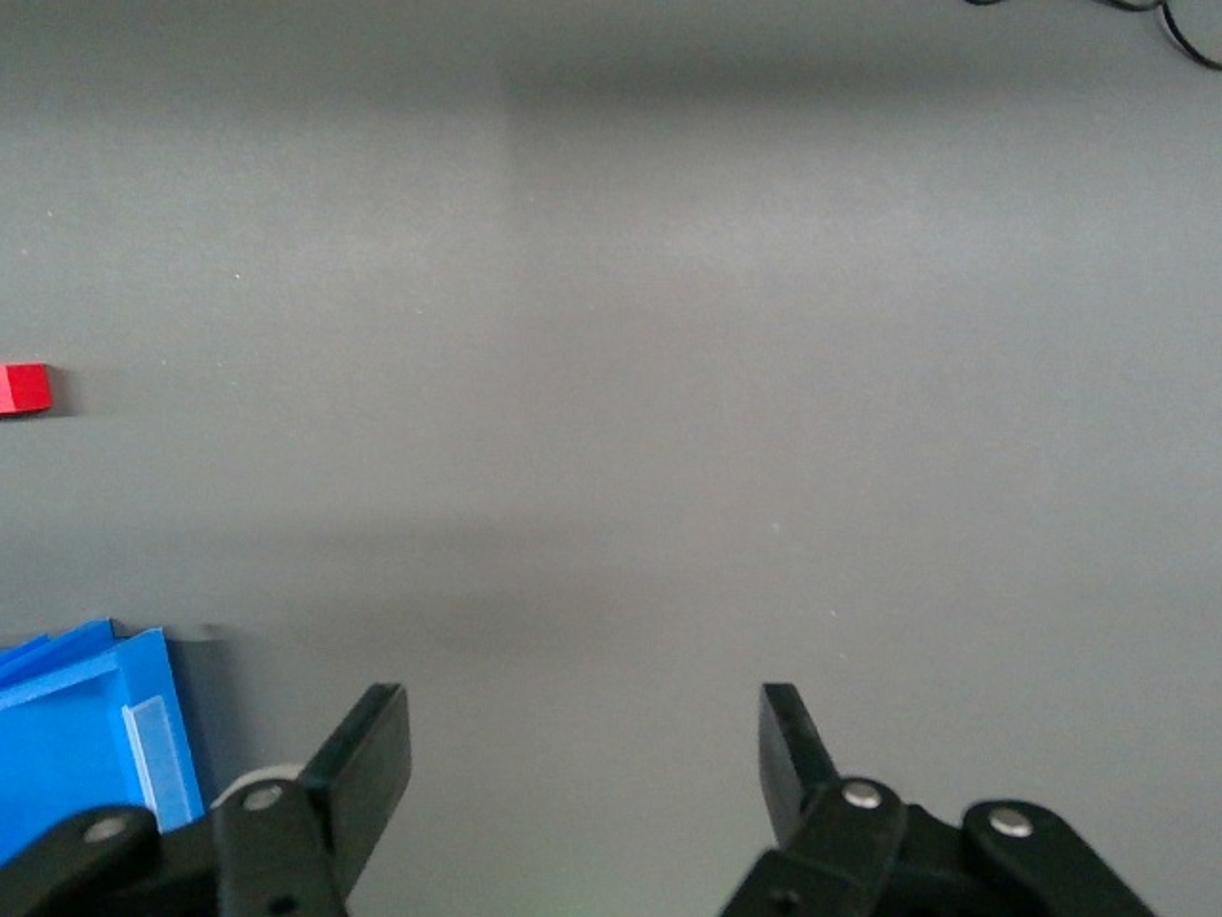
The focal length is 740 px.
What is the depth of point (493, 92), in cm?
52.6
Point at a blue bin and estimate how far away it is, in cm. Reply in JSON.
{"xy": [75, 736], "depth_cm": 64.0}
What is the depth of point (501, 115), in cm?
52.9
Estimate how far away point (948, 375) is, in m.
0.554
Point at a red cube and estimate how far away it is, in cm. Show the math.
Pixel: (25, 388)
Opposite edges: (26, 363), (26, 413)
Span in pixels = 413 - 363 = 50 px
Real span: about 3.8 cm
Distance = focal length * real span / span in pixels = 740 * 3.8 / 50 = 56.2 cm
